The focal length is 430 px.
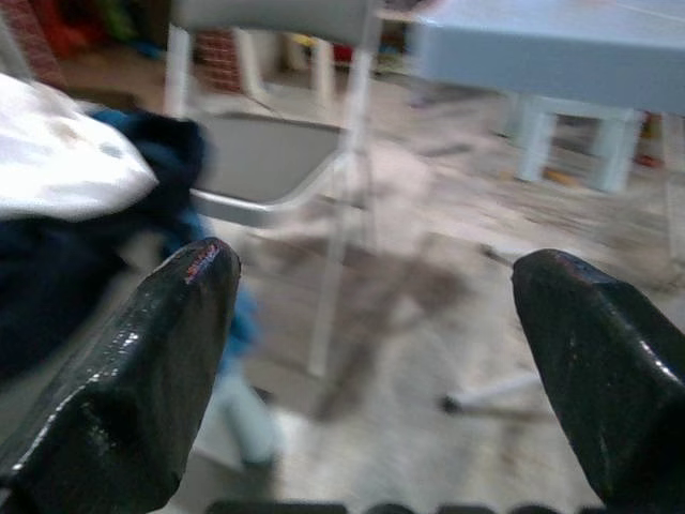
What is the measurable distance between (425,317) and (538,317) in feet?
3.193

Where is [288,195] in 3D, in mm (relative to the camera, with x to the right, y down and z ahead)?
(-84, -92, 706)

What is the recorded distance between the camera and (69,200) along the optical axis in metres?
0.305

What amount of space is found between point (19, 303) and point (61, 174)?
9.6 centimetres

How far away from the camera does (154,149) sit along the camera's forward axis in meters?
0.403

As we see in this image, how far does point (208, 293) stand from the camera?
0.268 ft

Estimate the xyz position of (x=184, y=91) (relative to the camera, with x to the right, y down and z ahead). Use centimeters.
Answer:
(-34.0, -35.1, 95.0)

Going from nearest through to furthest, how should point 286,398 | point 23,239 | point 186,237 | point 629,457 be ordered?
point 629,457 < point 23,239 < point 186,237 < point 286,398

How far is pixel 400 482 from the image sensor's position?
2.542ft

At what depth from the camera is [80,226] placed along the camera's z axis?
313mm

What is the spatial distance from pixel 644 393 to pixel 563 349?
2.0 cm

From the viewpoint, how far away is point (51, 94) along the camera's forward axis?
390 mm

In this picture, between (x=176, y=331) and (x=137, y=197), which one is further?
(x=137, y=197)

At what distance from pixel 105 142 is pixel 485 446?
0.795 metres

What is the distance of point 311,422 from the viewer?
858 mm

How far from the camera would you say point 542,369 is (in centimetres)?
9.0

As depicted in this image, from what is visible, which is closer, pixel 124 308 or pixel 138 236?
pixel 124 308

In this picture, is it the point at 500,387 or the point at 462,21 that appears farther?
the point at 500,387

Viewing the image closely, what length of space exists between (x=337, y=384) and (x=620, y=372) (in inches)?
35.00

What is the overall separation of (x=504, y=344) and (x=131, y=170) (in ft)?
2.853

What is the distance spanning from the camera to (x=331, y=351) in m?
0.974

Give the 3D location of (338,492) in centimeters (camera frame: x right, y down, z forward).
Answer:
(-0.3, 42.2, 76.6)

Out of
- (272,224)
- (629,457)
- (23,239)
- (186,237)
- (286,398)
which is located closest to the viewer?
(629,457)
